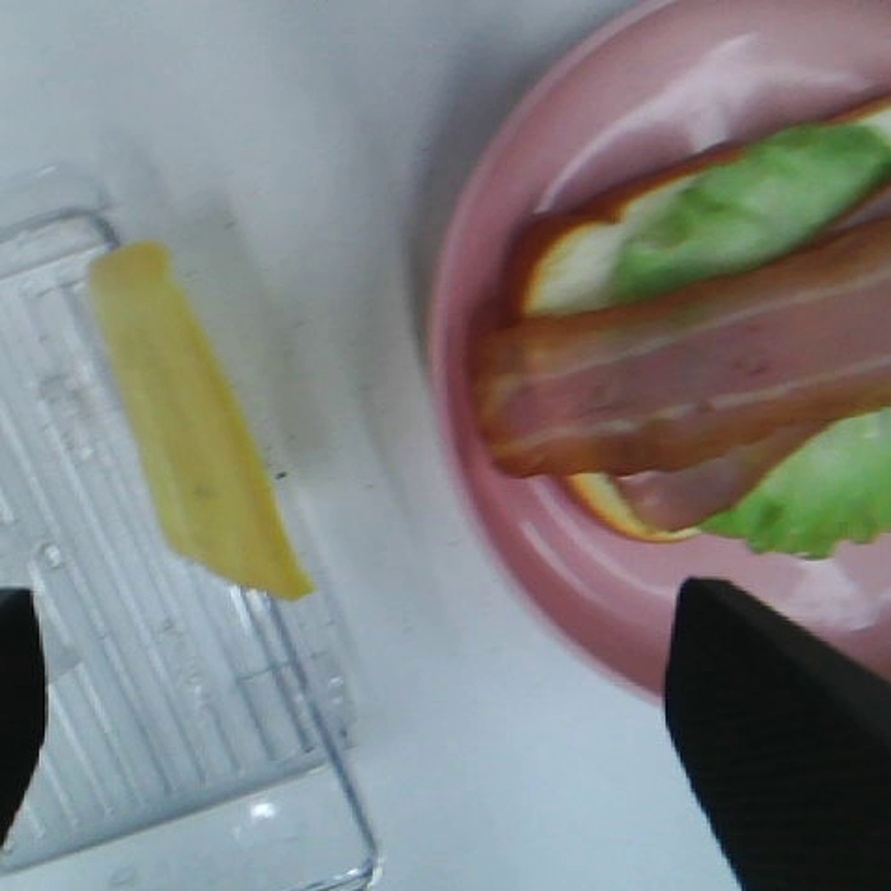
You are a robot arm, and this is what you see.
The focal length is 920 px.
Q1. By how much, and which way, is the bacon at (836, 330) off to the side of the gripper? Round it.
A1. 5 inches to the right

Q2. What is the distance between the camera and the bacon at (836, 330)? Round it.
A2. about 9 inches

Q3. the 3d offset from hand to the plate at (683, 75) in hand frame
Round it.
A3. 4 inches to the right; 3 inches up; 6 inches forward

